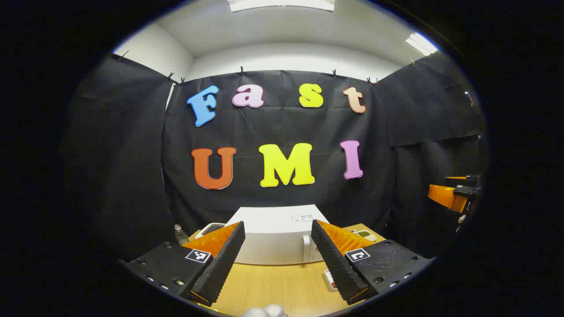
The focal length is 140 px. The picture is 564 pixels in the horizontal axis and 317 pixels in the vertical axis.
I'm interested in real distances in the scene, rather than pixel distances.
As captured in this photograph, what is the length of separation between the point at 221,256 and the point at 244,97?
98.3 cm

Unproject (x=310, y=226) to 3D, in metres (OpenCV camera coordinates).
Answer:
(0.102, 0.258, 0.435)

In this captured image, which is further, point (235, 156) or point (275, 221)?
point (235, 156)

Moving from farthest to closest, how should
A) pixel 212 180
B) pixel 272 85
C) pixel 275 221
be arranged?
pixel 272 85, pixel 212 180, pixel 275 221

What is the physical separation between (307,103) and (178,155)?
3.083 ft

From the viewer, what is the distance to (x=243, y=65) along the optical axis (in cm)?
88.0

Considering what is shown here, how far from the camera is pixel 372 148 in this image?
33.65 inches

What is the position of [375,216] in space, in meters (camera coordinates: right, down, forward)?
(0.720, 0.487, 0.823)

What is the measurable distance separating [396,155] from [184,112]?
1.574 meters

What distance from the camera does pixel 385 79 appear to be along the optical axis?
2.484ft

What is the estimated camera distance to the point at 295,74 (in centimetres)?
88.7

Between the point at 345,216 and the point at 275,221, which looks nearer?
the point at 275,221

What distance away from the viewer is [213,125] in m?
0.806

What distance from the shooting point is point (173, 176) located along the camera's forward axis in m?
0.695

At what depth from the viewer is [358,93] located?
2.917 feet

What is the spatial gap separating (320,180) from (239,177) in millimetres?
498

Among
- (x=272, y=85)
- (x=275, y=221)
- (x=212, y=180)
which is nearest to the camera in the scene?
(x=275, y=221)

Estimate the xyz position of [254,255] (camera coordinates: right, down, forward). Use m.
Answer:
(-0.103, 0.406, 0.414)

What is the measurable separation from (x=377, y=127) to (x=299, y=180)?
2.467ft

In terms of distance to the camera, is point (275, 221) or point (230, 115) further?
point (230, 115)

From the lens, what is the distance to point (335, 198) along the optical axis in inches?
32.62

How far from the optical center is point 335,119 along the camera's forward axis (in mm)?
875

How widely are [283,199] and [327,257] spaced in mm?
766
